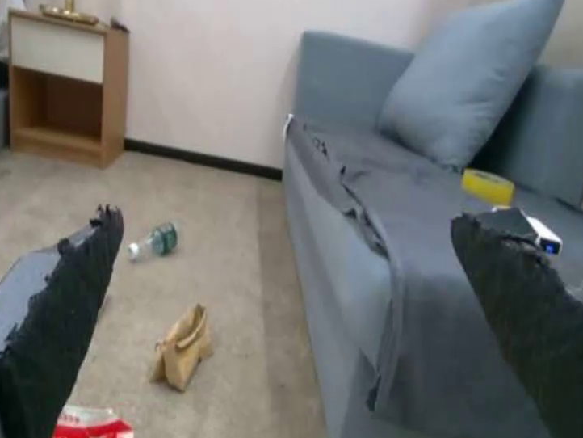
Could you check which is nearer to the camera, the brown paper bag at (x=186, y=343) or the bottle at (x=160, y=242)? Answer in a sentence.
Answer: Between the brown paper bag at (x=186, y=343) and the bottle at (x=160, y=242), the one closer to the camera is the brown paper bag.
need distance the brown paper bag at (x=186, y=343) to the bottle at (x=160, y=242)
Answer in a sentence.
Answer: The estimated distance from the bottle at (x=160, y=242) to the brown paper bag at (x=186, y=343) is 416 millimetres.
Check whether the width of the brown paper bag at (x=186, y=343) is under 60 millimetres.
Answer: no
